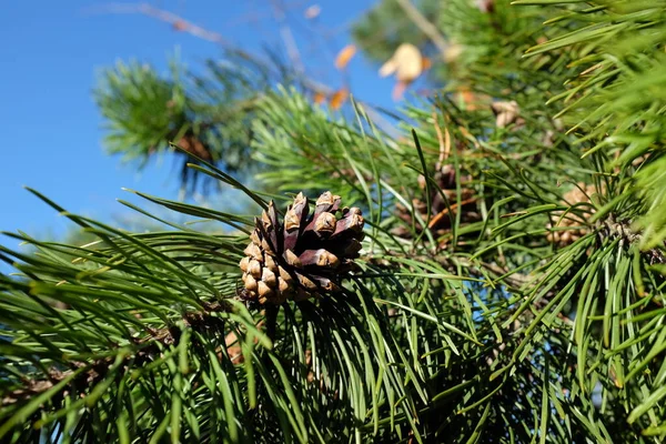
<question>Say the depth of the pine cone at (301, 250). (in centimeters) Answer in JSON.</question>
<answer>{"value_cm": 33.9}</answer>
<question>70 centimeters — is the spot at (299, 261) closer than that to the camera? Answer in JSON.</question>
<answer>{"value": true}</answer>
<question>Between the pine cone at (301, 250) and the spot at (269, 285), how far is it, in centimeters? Answer in JSON.</question>
<answer>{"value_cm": 2.1}</answer>
<question>the depth at the spot at (281, 248), in centimeters? Answer in JSON.</question>
<answer>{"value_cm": 33.7}</answer>
<question>How far does the camera sit from the spot at (581, 252), in centimeters? Answer in JSON.</question>
<answer>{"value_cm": 35.4}</answer>
<question>So how far away from us is the spot at (269, 285) in this picture, in centimeters? Answer in JSON.</question>
<answer>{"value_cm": 32.5}</answer>
